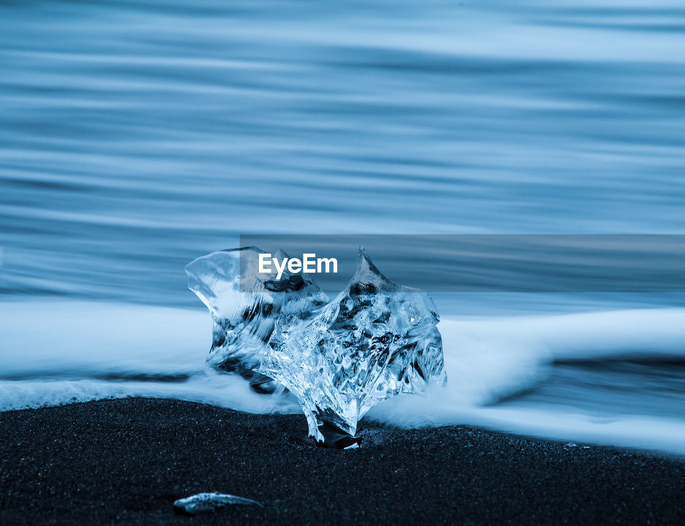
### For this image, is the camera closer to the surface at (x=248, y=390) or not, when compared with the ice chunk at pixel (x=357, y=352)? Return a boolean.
false

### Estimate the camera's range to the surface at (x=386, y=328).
around 155.0 cm

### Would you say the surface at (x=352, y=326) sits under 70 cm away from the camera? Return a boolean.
false

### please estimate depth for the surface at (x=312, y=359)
around 153.6 cm

